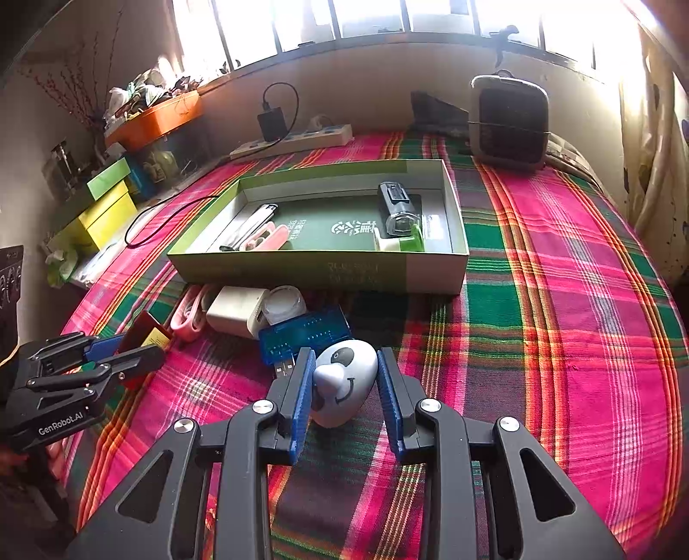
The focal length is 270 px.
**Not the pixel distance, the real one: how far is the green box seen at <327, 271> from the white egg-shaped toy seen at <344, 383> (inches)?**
roughly 3.3 inches

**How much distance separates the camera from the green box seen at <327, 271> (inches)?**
It's roughly 6.8 inches from the lens.

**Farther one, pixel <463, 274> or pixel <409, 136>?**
Pixel <409, 136> lies farther out.

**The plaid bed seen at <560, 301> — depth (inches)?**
That's 5.5 inches.

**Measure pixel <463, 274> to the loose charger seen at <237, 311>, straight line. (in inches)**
Looks like 5.6 inches.

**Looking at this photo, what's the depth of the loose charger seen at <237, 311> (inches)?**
6.3 inches from the camera.

